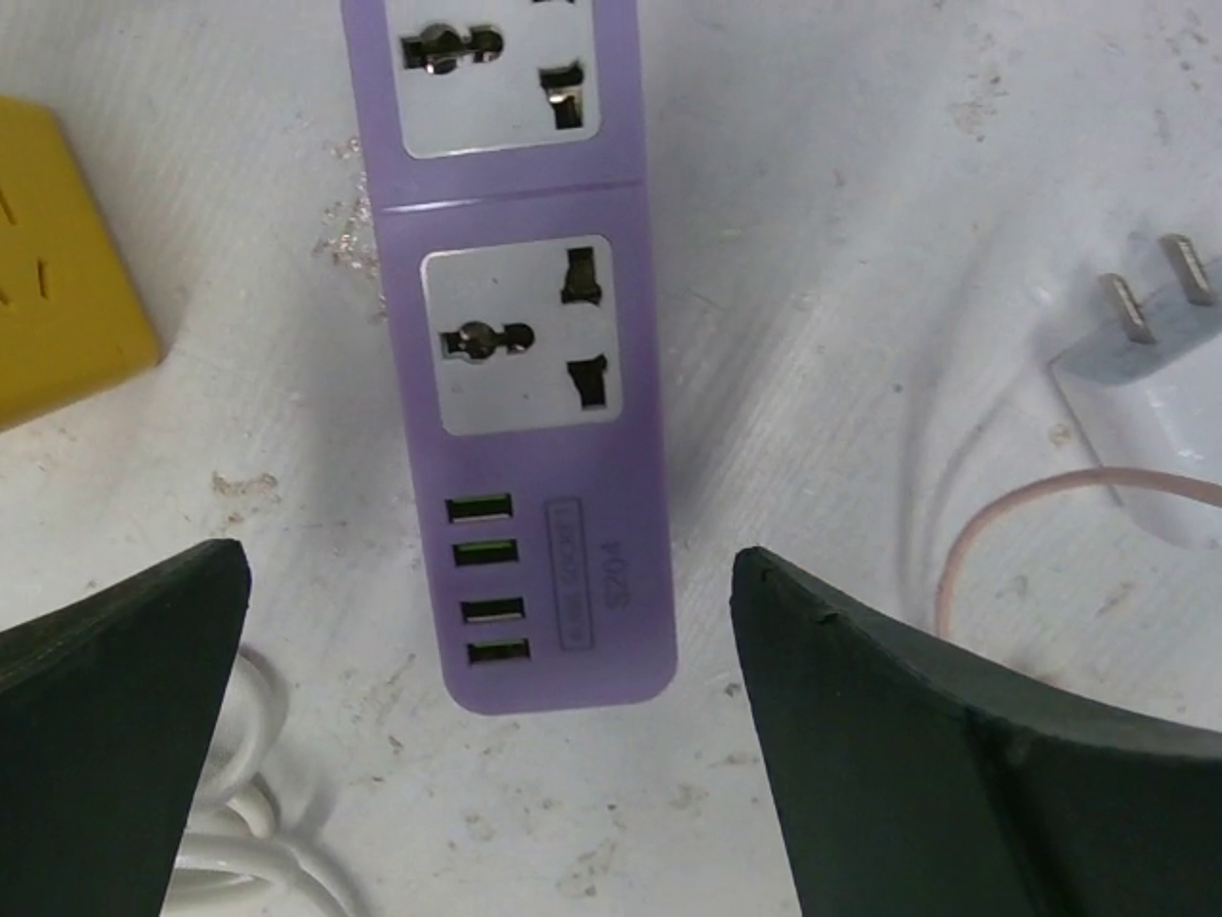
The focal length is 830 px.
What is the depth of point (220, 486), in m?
0.192
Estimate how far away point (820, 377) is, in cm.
18.1
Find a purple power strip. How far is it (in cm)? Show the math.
Position in the image: (556, 612)
Edges: (396, 359), (655, 342)
Size in the image = √((655 - 396)² + (359 - 342)²) = 260 px
Actual size ≈ 4.7 cm
Distance = focal length × actual size / size in the image = 830 × 4.7 / 260 = 15.0 cm
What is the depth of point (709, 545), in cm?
19.4
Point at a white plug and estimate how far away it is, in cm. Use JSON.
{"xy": [1190, 386], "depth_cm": 15.4}
